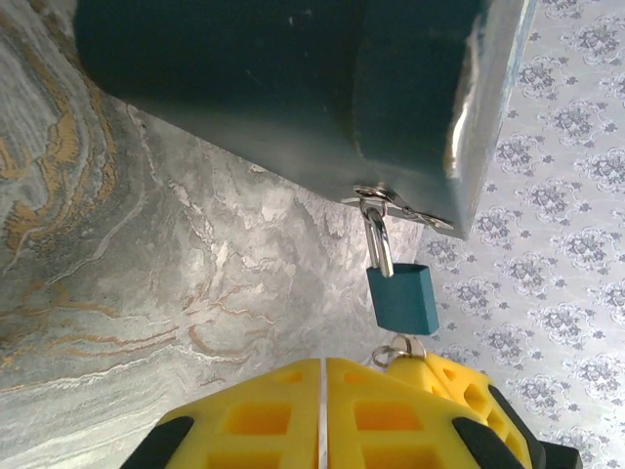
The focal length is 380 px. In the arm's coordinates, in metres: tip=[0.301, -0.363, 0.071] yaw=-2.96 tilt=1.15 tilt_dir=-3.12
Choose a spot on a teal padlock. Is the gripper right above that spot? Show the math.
Teal padlock: at (402, 292)
Going straight down, the gripper lands at: (153, 311)
Gap right in the picture ≈ 0.053 m
Gap up in the picture ≈ -0.014 m (measured parallel to the ground, though from here the point appears above the landing spot)
Picture right, in the arm's axes = (cos(yaw), sin(yaw)) = (cos(-2.96), sin(-2.96)) = (-0.984, -0.181)
Picture up, in the arm's axes = (-sin(yaw), cos(yaw)) = (0.181, -0.984)
Move = gap right × picture right + gap up × picture up = 0.053 × (-0.984, -0.181) + (-0.014) × (0.181, -0.984) = (-0.055, 0.004) m
New position = tip + move = (0.301, -0.363) + (-0.055, 0.004) = (0.246, -0.359) m
Length of the move = √((-0.055)² + 0.004²) = 0.055 m
Lined up (within 0.02 m)? 0.055 ≥ 0.02, so no
